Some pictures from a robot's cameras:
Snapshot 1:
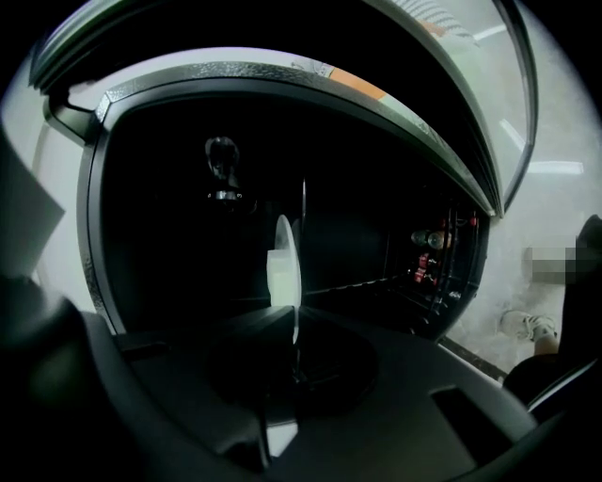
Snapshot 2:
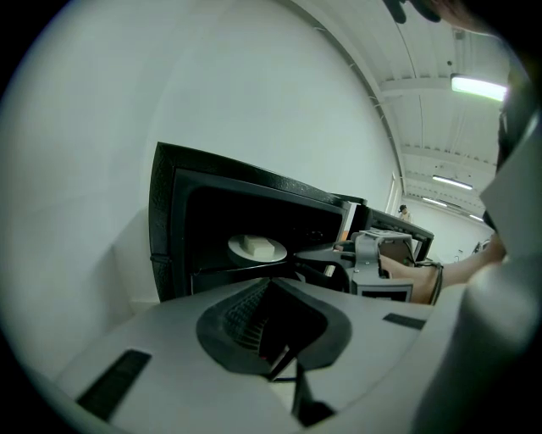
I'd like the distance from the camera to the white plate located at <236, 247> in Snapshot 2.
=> 0.286 m.
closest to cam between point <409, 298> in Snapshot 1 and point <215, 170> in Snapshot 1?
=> Point <215, 170> in Snapshot 1.
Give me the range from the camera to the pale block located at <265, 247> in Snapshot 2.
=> 0.300 m.
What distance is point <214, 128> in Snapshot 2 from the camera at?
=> 0.459 m.
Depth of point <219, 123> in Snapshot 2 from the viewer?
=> 0.463 m.
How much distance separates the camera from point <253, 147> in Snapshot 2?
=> 0.579 m.
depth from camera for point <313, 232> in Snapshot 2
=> 0.322 m.
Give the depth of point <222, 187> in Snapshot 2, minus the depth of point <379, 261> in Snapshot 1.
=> -0.357 m.
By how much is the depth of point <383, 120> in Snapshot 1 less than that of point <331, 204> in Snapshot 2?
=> 0.161 m.
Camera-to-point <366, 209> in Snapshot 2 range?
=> 0.244 m.
